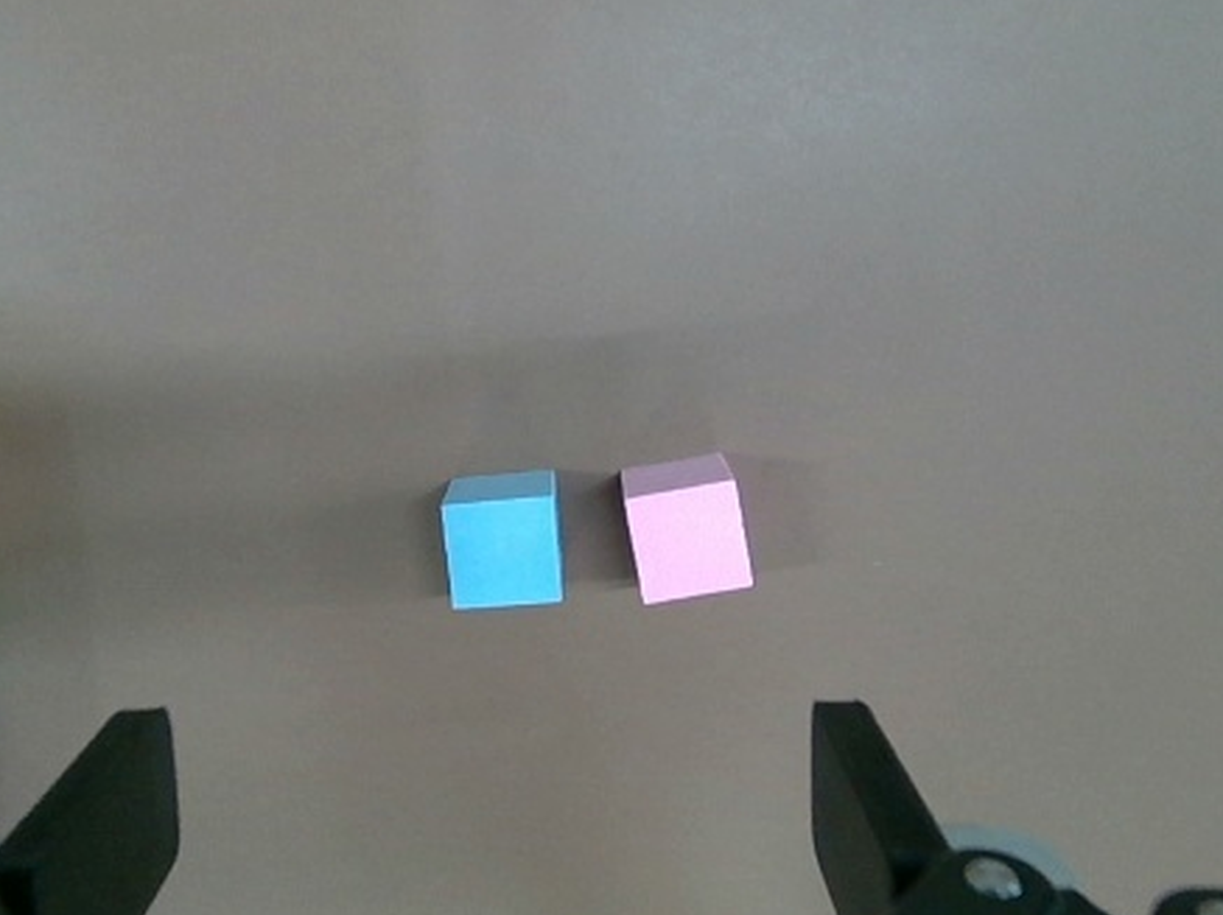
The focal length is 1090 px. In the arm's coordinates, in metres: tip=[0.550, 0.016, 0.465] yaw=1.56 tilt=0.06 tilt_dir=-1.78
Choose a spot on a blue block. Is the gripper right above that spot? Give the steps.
Blue block: at (499, 519)
Spot straight below the gripper: (588, 347)
Error right in the picture ~ -0.047 m
Error up in the picture ~ -0.087 m
Picture right, in the arm's axes = (cos(yaw), sin(yaw)) = (cos(1.56), sin(1.56)) = (0.011, 1.000)
Picture up, in the arm's axes = (-sin(yaw), cos(yaw)) = (-1.000, 0.011)
Move = error right * picture right + error up * picture up = -0.047 * (0.011, 1.000) + (-0.087) * (-1.000, 0.011) = (0.086, -0.048) m
Goal = tip + move = (0.550, 0.016) + (0.086, -0.048) = (0.636, -0.032) m
Length of the move = sqrt(0.086**2 + (-0.048)**2) = 0.098 m
Lined up (within 0.02 m)? 0.098 >= 0.02, so no
